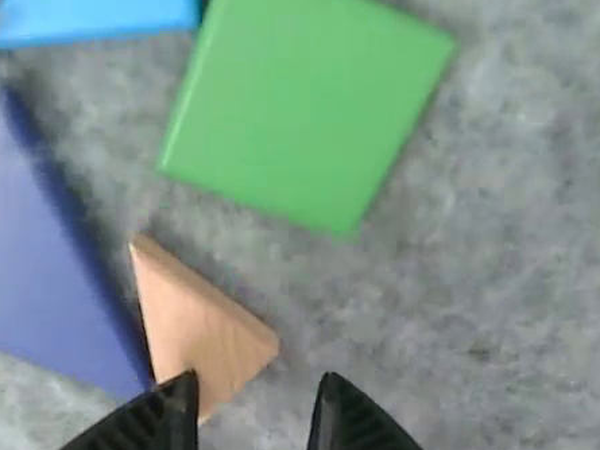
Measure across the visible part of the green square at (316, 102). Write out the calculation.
Actual size ≈ 3.4 cm
Endpoints: (194, 56), (406, 137)
Size in pixels = √((406 − 194)² + (137 − 56)²) = 227 px
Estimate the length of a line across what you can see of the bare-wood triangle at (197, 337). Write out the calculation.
Actual size ≈ 3.0 cm
Endpoints: (133, 271), (243, 385)
Size in pixels = √((243 − 133)² + (385 − 271)²) = 158 px
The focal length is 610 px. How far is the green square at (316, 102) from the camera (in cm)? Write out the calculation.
Distance from the camera = focal length × actual size ÷ size in pixels = 610 × 3.4 ÷ 227 = 9.1 cm
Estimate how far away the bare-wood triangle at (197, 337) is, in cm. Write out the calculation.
Distance from the camera = focal length × actual size ÷ size in pixels = 610 × 3.0 ÷ 158 = 11.6 cm
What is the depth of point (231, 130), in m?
0.094
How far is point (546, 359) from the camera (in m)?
0.119
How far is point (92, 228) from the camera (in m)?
0.113
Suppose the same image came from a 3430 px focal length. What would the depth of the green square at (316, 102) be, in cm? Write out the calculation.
Distance from the camera = focal length × actual size ÷ size in pixels = 3430 × 3.4 ÷ 227 = 51.4 cm
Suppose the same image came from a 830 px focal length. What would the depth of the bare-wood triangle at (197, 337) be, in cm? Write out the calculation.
Distance from the camera = focal length × actual size ÷ size in pixels = 830 × 3.0 ÷ 158 = 15.8 cm
